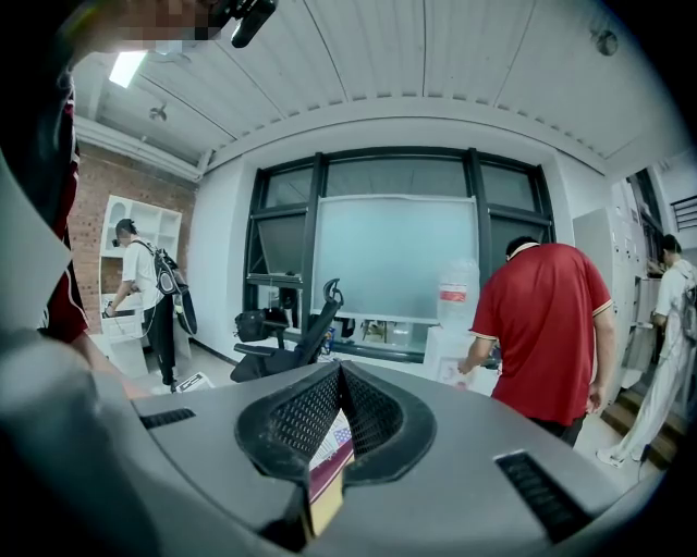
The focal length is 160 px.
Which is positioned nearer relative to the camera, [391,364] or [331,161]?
[391,364]

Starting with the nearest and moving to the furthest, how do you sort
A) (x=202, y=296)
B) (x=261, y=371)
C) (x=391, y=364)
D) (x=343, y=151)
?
(x=261, y=371)
(x=391, y=364)
(x=343, y=151)
(x=202, y=296)

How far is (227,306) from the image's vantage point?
166.3 cm

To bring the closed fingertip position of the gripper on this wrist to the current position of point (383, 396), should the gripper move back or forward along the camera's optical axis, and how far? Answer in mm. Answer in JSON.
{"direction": "back", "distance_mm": 38}

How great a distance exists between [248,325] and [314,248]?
1103 mm

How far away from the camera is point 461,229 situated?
1354 millimetres

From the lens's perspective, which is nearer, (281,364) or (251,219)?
(281,364)

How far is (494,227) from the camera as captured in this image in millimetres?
1237

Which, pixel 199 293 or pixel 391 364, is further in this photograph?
pixel 199 293

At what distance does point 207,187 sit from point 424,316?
324.9 cm

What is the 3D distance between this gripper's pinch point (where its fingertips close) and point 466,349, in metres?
1.055

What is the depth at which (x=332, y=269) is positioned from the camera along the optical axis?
1677 millimetres

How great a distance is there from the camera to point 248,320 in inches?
64.06

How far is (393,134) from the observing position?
1274 mm

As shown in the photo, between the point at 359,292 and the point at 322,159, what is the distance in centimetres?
157.1

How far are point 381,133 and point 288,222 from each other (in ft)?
4.547

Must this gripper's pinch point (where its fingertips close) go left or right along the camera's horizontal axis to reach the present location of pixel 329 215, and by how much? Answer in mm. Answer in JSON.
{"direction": "left", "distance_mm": 163}

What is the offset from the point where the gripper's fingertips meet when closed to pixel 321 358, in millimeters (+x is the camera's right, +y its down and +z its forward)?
(-212, 688, 1326)

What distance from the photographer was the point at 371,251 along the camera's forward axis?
157.5 cm

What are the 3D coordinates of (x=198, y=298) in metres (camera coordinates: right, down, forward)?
(-1.994, 0.273, 1.802)

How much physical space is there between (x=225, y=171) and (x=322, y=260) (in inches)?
73.89

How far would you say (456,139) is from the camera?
1.163m

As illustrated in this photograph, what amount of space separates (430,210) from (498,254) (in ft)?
2.646

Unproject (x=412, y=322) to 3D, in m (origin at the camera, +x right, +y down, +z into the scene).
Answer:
(0.633, 0.419, 1.477)

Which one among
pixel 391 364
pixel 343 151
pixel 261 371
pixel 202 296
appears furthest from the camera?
pixel 202 296

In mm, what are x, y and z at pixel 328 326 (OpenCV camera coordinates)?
(-102, 288, 955)

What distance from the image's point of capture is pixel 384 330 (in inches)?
62.68
